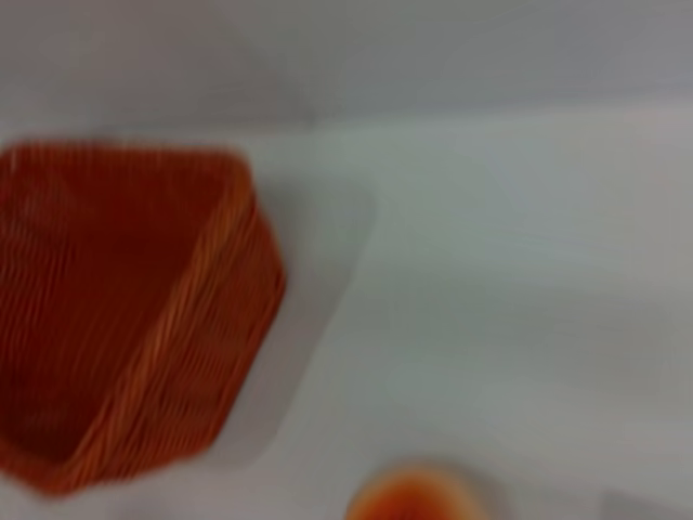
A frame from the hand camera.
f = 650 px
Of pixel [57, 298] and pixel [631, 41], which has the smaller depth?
pixel [631, 41]
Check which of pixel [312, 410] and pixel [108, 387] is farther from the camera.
pixel [108, 387]
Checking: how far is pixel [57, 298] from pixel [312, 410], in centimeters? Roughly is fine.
~24 cm
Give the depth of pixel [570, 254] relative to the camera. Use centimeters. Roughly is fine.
~37 cm
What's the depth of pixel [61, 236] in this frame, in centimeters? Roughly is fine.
~51 cm
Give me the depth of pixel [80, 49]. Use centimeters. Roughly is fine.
~51 cm
